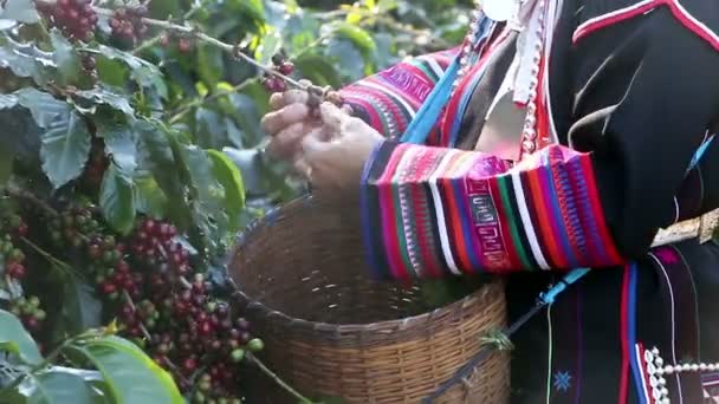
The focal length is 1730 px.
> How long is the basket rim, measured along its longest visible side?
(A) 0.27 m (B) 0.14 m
A
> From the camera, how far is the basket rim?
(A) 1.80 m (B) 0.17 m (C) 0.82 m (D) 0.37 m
A
